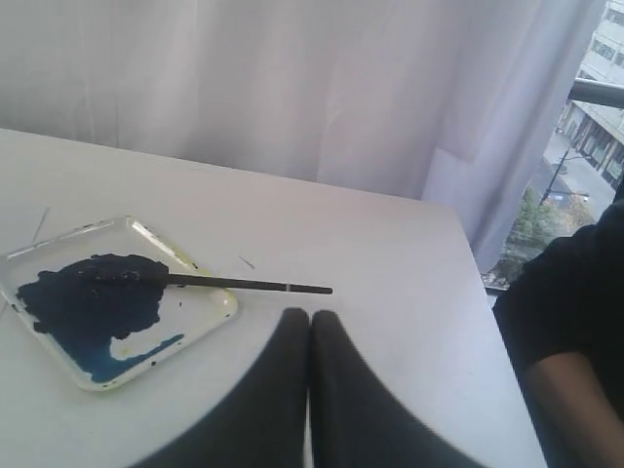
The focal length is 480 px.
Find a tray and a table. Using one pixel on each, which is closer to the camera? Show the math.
Tray: at (205, 306), depth ≈ 60.0 cm
Table: at (391, 292), depth ≈ 67.9 cm
Compare the depths: 60.0 < 67.9
Closer: tray
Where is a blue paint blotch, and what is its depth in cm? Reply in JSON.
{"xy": [83, 302], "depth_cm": 57.3}
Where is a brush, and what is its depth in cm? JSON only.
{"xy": [235, 283], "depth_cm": 63.5}
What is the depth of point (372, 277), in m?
0.703
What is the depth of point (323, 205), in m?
0.856
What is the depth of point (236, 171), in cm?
91.3
